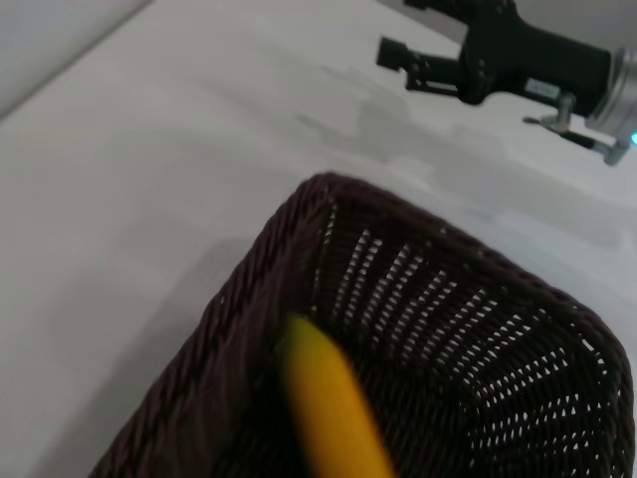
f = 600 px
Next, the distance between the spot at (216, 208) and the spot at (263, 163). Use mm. Roughly 54 millimetres in a straight line.
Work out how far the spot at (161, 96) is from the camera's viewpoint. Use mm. 454 millimetres from the camera.
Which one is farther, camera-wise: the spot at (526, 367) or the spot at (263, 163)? The spot at (263, 163), I'd say.
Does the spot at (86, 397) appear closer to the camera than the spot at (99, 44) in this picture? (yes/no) Yes
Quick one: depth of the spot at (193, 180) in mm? Close to 419 millimetres.
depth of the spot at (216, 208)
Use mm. About 411 millimetres from the camera.
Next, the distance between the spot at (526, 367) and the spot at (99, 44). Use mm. Just about 381 millimetres.
